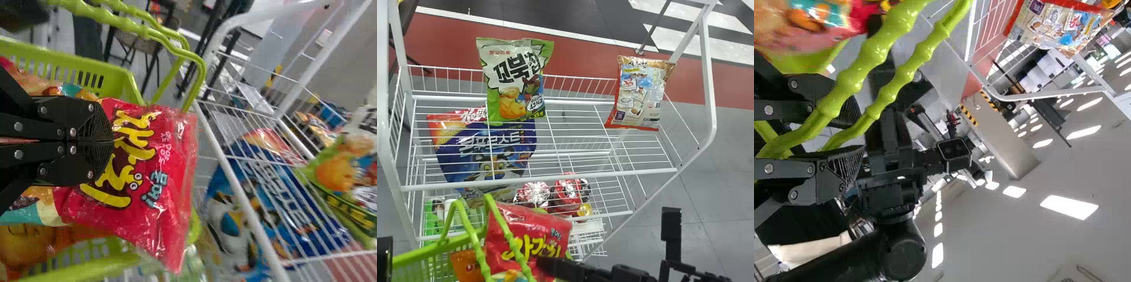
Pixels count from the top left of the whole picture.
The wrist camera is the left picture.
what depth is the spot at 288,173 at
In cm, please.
44.1 centimetres
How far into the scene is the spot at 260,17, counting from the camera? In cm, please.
40.5 centimetres
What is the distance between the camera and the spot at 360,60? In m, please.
1.695 metres
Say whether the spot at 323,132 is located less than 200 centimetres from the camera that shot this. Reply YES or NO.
YES
